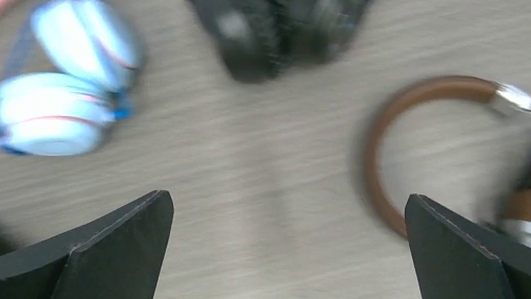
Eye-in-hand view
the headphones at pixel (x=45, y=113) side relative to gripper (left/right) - left
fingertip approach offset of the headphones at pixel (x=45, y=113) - 150 millimeters
